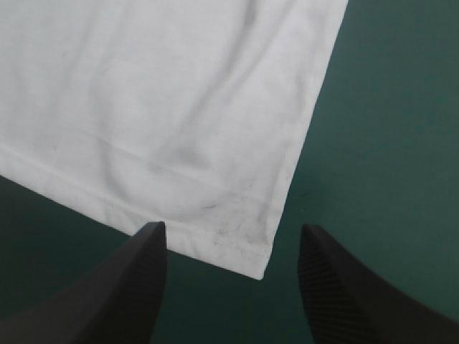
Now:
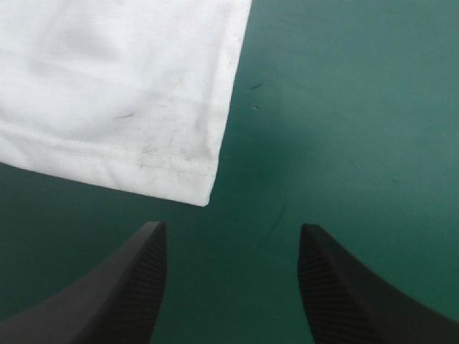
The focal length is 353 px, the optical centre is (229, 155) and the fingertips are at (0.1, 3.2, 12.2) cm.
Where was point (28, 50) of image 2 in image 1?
[151, 157]
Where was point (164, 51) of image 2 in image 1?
[242, 166]
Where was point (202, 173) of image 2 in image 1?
[260, 254]
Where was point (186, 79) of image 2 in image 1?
[254, 185]
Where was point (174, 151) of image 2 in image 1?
[240, 235]
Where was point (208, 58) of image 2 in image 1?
[271, 173]
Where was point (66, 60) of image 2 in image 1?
[175, 166]
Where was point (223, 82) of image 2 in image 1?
[280, 190]
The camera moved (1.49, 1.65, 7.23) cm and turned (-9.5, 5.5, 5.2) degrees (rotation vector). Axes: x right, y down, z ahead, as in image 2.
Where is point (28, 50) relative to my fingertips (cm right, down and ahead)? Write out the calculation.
Same point in image 1: (151, 157)
Lens distortion: small
With the camera's turn undone = (151, 157) rotated by (9.5, -5.5, -5.2) degrees = (111, 106)
Disparity in x = 111 - 28 = 83 px
Pixels from centre = 111 - 229 = -118 px
Depth = (focal length * move right - pixels from centre * move ahead) / disparity = (353 * 1.49 - (-118) * 7.23) / 83 = (525.97 - (-853.14)) / 83 = 1379.11 / 83 = 16.6 cm
Right of the camera: about -9.3 cm
Down from the camera: about -4.9 cm
From the fingertips = (right, down, depth) - fingertips = (-9.3, -4.9, 16.6) - (0.1, 3.2, 12.2) = (-9.4, -8.1, 4.4) cm
Between the fingers? no
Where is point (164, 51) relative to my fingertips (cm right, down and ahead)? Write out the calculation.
Same point in image 1: (242, 166)
Lens distortion: small
With the camera's turn undone = (242, 166) rotated by (9.5, -5.5, -5.2) degrees = (206, 108)
Disparity in y = 108 - 51 = 57 px
Pixels from centre = 108 - 155 = -47 px
Depth = (focal length * move down - pixels from centre * move ahead) / disparity = (353 * 1.65 - (-47) * 7.23) / 57 = (582.45 - (-339.81)) / 57 = 922.26 / 57 = 16.2 cm
Right of the camera = (x - centre x) * depth / focal length = (164 - 229) * 16.2 / 353 = -3.0 cm
Down from the camera = (y - centre y) * depth / focal length = (51 - 155) * 16.2 / 353 = -4.8 cm
From the fingertips = (right, down, depth) - fingertips = (-3.0, -4.8, 16.2) - (0.1, 3.2, 12.2) = (-3.1, -8.0, 4.0) cm
Between the fingers? no
